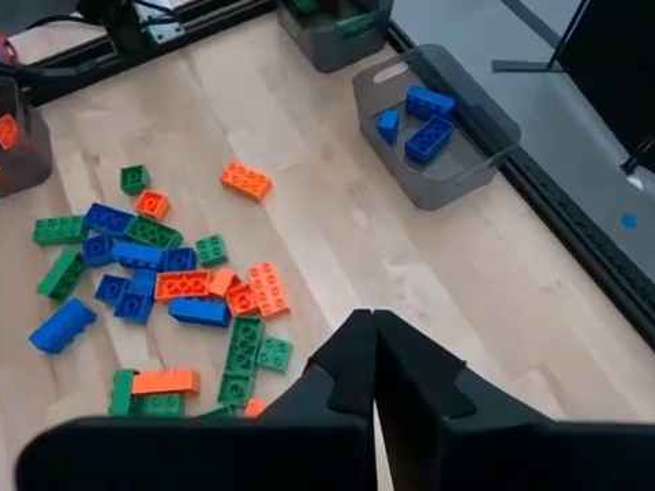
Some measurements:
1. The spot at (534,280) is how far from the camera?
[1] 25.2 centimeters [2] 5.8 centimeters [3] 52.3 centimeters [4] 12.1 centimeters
[3] 52.3 centimeters
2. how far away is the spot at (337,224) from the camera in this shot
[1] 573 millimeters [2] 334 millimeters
[1] 573 millimeters
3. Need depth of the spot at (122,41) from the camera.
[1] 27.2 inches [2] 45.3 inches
[1] 27.2 inches
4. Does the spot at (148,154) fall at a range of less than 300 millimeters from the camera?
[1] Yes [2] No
[2] No
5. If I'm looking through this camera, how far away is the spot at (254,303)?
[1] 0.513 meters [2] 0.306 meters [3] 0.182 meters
[1] 0.513 meters
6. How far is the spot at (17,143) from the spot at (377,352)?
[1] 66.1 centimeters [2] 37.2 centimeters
[1] 66.1 centimeters
